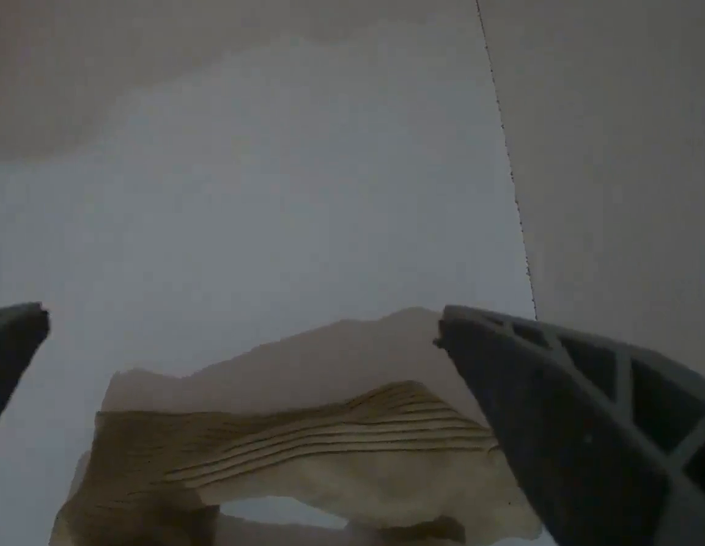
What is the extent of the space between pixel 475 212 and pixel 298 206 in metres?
0.10

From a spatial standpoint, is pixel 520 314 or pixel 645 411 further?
pixel 520 314

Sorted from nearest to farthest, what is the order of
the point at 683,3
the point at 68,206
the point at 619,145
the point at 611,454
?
the point at 611,454 → the point at 683,3 → the point at 619,145 → the point at 68,206

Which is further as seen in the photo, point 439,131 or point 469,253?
point 439,131

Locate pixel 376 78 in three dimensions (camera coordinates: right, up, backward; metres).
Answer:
(0.019, 0.121, -0.369)

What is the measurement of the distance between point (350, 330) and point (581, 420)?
220 mm

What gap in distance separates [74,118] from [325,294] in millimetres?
184

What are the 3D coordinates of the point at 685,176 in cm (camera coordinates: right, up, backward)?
(10.8, 2.9, -19.4)

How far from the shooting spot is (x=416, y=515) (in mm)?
250

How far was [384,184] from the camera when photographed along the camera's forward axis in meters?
0.34

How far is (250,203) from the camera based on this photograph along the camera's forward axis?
320 millimetres

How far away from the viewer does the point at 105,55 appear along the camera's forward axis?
0.35 metres

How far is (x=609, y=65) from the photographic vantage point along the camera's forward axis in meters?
0.24

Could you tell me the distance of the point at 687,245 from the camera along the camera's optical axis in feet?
0.64

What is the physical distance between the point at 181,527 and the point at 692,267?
202 millimetres

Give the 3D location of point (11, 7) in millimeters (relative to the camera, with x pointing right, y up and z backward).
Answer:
(-239, 182, -361)

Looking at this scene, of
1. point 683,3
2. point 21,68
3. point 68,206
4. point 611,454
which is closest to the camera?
point 611,454

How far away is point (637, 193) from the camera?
225 millimetres

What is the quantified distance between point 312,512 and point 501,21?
0.30 metres

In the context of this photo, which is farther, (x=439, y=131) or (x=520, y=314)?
(x=439, y=131)

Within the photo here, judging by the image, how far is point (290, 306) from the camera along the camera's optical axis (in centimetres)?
30.0

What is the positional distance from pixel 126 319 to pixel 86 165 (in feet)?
0.32

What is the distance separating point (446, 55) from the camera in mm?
384
